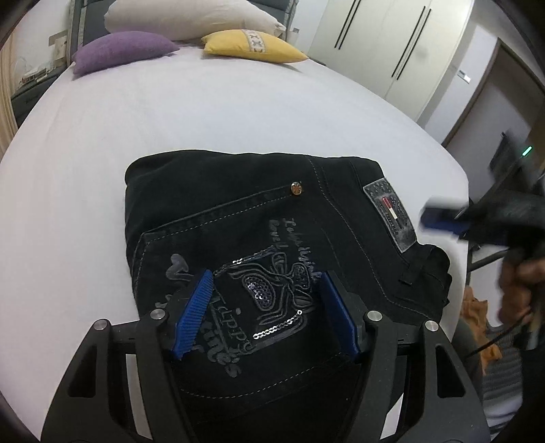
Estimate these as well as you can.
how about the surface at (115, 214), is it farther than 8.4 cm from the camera Yes
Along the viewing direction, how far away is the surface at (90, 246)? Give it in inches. 5.5 in
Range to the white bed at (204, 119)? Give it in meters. 0.321 m
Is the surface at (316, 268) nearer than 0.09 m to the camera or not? No
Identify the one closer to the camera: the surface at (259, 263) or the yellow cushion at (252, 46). The surface at (259, 263)
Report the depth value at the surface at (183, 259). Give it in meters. 0.125 m
